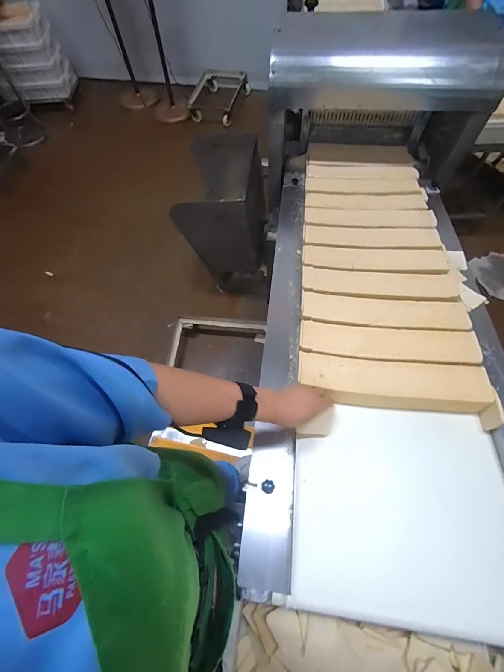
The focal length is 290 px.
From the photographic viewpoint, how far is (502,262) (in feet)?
5.826

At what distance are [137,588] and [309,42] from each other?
1518 mm

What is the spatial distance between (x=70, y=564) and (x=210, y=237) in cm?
140.2

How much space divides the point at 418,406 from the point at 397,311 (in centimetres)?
20.8

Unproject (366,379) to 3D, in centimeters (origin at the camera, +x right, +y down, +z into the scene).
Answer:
(22.1, 8.5, 56.3)

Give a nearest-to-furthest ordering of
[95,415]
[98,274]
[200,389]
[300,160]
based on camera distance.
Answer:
[95,415] → [200,389] → [300,160] → [98,274]

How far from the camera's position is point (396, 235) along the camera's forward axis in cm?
79.3

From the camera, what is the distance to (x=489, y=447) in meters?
0.533

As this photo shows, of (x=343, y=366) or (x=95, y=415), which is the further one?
(x=343, y=366)

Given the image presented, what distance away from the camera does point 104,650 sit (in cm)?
15.4

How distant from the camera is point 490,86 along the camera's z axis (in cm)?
79.5

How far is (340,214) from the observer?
841 millimetres

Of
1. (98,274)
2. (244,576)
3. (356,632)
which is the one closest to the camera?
(244,576)

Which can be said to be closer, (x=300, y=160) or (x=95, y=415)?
(x=95, y=415)

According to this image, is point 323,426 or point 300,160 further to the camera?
point 300,160

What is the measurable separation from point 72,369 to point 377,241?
0.777 meters

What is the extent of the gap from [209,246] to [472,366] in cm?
122.3

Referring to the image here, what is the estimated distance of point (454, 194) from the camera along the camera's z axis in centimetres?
192.9

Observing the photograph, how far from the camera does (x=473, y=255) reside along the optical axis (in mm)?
1768

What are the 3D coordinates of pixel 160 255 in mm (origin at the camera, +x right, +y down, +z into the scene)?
(-624, -546, 1986)

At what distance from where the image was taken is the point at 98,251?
6.300ft

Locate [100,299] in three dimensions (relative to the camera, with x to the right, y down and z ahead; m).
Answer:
(-1.035, -0.247, 1.993)

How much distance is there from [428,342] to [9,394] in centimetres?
67.4
